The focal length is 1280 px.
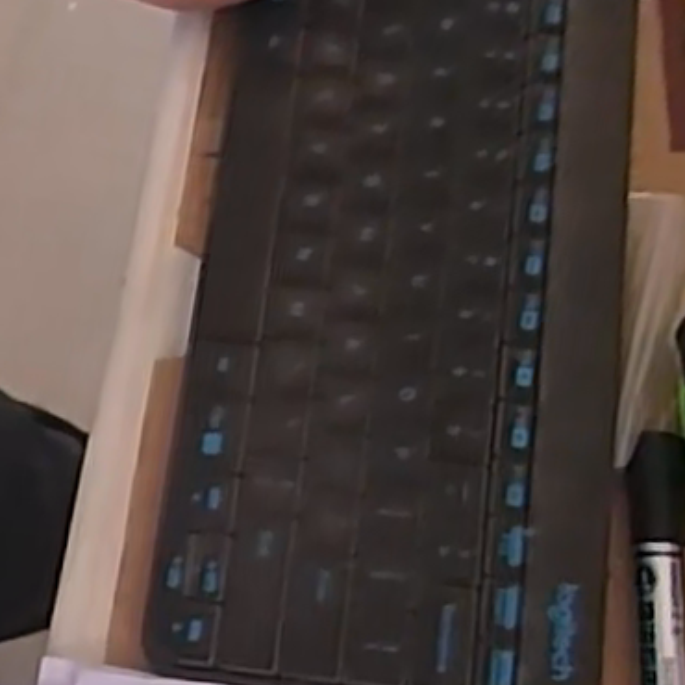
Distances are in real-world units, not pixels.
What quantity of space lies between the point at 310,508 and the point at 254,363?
5.0 cm

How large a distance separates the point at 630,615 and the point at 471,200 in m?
0.142

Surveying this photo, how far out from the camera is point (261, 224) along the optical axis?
0.422 metres

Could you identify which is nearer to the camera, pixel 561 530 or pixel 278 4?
pixel 561 530

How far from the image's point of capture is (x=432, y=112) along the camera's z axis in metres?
0.436

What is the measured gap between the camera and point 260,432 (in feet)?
1.317

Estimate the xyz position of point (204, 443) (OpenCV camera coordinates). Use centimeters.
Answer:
(-4.3, 3.2, 39.9)

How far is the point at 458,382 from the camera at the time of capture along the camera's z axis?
1.336ft

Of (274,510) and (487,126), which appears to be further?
(487,126)

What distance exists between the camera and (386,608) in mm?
385

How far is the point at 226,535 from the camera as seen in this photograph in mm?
392

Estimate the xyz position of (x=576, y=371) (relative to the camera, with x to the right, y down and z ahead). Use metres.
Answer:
(0.075, 0.009, 0.411)

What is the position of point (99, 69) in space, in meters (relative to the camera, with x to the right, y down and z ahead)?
(-0.270, -0.302, 1.406)

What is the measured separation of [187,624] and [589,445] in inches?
5.39

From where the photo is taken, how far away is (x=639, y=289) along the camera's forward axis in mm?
432

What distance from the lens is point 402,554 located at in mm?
390

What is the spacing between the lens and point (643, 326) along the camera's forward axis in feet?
1.400

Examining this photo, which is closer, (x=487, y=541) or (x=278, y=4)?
(x=487, y=541)

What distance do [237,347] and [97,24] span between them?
106.5 cm

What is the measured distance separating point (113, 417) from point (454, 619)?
0.130 metres

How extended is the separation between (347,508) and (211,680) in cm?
6.6
